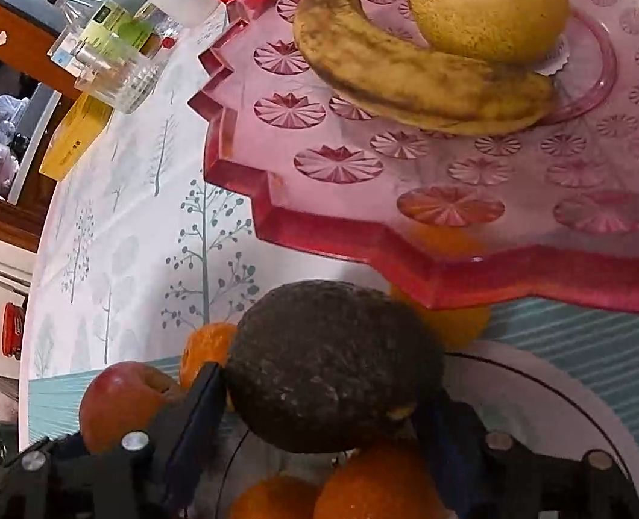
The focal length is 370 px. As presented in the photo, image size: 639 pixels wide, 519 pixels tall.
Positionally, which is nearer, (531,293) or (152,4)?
(531,293)

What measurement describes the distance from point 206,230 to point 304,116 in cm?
10.8

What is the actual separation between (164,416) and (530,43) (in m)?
0.172

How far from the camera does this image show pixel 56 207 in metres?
0.488

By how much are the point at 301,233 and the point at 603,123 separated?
5.07 inches

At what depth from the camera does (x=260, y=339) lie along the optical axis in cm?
9.6

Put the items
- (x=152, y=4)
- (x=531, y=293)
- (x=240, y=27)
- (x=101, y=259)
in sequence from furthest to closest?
(x=152, y=4), (x=101, y=259), (x=240, y=27), (x=531, y=293)

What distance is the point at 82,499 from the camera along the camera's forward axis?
5.6cm

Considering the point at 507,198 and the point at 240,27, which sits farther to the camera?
the point at 240,27

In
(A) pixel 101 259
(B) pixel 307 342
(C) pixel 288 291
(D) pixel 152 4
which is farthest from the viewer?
(D) pixel 152 4

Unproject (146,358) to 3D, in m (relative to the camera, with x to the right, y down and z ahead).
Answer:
(-0.114, 0.065, 0.217)

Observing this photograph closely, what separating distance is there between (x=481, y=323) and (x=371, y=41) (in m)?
0.108

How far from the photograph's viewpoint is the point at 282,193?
0.305 feet

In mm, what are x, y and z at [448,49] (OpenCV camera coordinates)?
(49, -80, 118)

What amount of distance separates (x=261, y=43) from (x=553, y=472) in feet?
0.669

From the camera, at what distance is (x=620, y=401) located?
0.274 feet

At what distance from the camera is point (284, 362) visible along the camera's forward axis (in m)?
0.086

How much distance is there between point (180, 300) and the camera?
21.3 centimetres

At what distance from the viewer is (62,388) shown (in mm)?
290

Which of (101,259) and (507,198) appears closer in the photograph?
(507,198)

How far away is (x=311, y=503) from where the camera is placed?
108 mm

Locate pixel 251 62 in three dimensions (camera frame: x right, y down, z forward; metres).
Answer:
(-0.032, -0.093, 0.154)

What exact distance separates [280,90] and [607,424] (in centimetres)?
18.1
